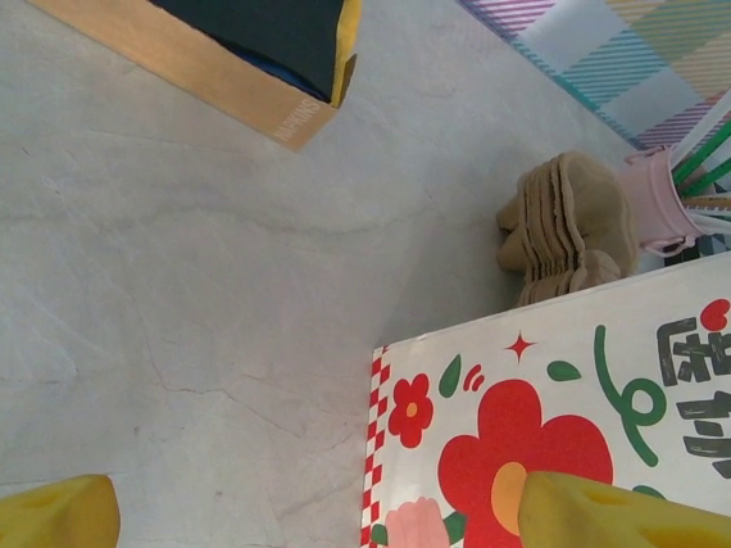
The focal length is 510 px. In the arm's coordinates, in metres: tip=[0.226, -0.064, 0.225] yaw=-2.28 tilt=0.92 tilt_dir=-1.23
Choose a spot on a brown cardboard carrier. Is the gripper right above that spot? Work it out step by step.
Brown cardboard carrier: at (139, 31)
Going straight down, the gripper lands at: (98, 482)
Gap right in the image: about -0.013 m (measured parallel to the ground, though from here the point appears right of the landing spot)
Gap up in the image: about 0.255 m
Image right, in the arm's axes = (cos(yaw), sin(yaw)) = (cos(-2.28), sin(-2.28)) = (-0.651, -0.759)
Image up, in the arm's axes = (-sin(yaw), cos(yaw)) = (0.759, -0.651)
Move = gap right * image right + gap up * image up = -0.013 * (-0.651, -0.759) + 0.255 * (0.759, -0.651) = (0.202, -0.156) m
Target = tip + move = (0.226, -0.064) + (0.202, -0.156) = (0.428, -0.220) m
Length of the move = sqrt(0.202^2 + (-0.156)^2) = 0.255 m
Lined up (within 0.02 m)? 0.255 >= 0.02, so no
